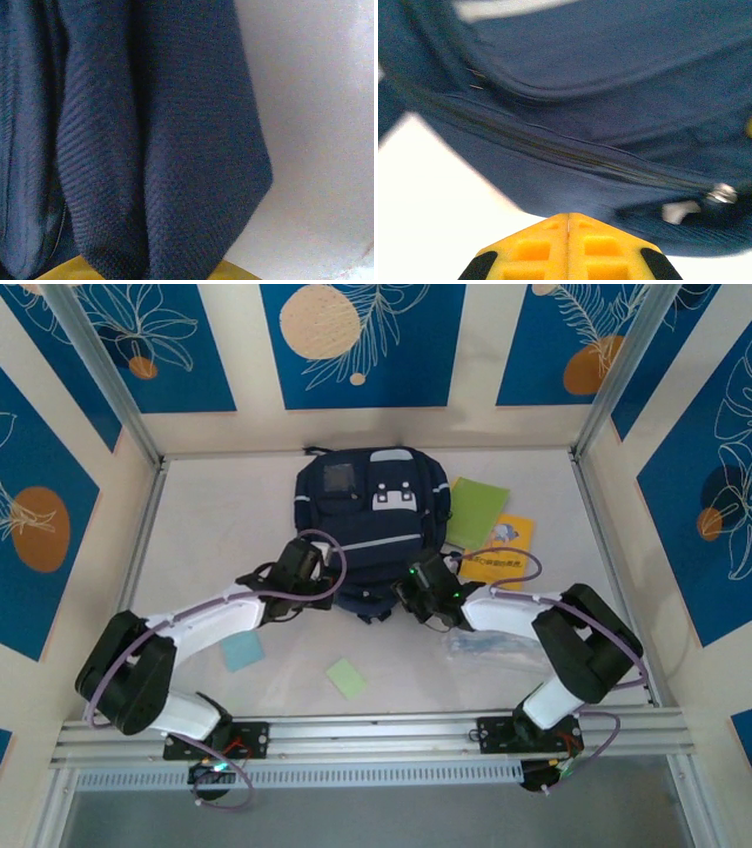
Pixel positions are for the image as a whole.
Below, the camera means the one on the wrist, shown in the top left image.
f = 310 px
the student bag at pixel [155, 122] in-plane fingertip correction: Right 0.001 m and up 0.048 m
